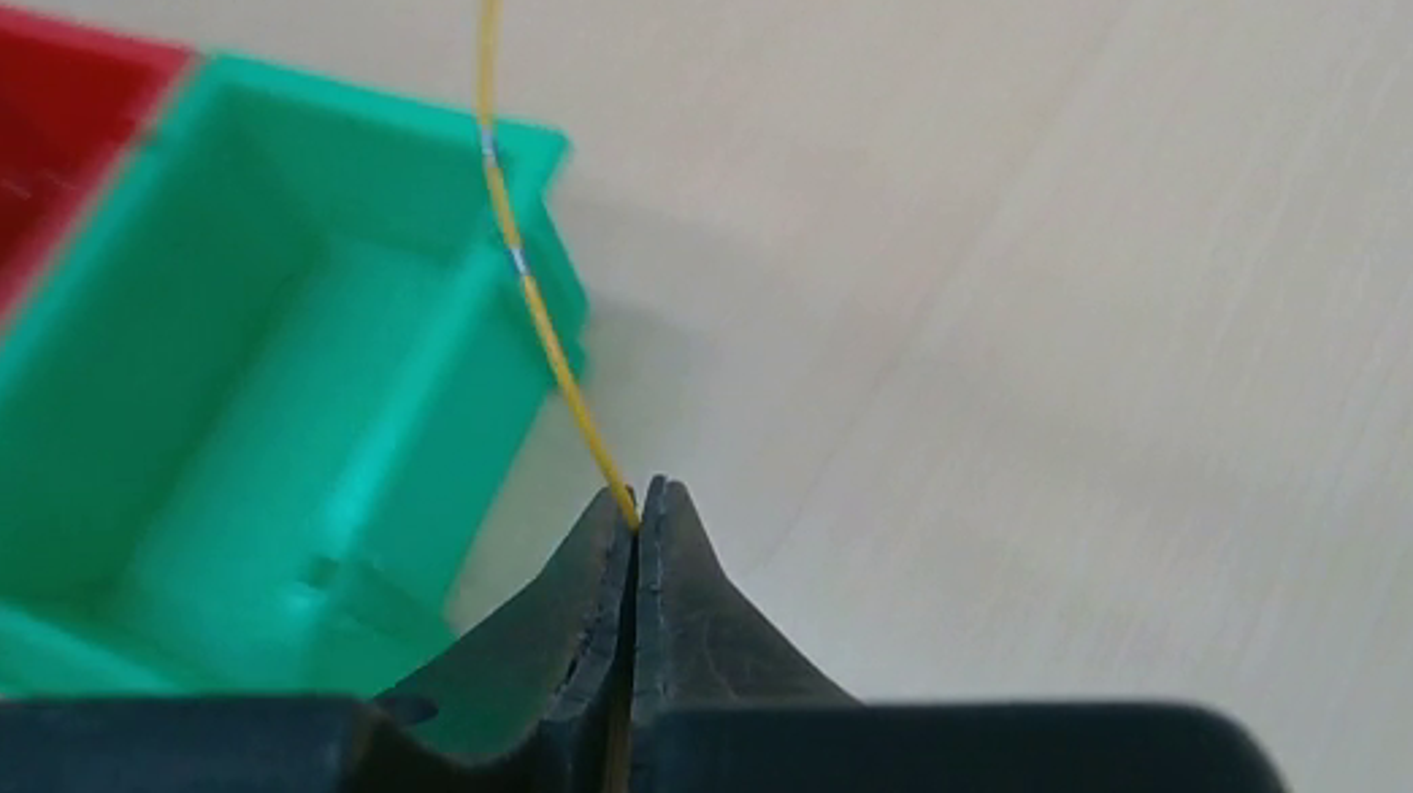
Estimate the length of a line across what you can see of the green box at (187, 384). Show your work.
Real size ≈ 13.0 cm
Edge pixels: (20, 318), (488, 503)
Size in the image = √((488 - 20)² + (503 - 318)²) = 503 px
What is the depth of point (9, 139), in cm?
37.2
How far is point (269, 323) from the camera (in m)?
0.35
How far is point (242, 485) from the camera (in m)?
0.33
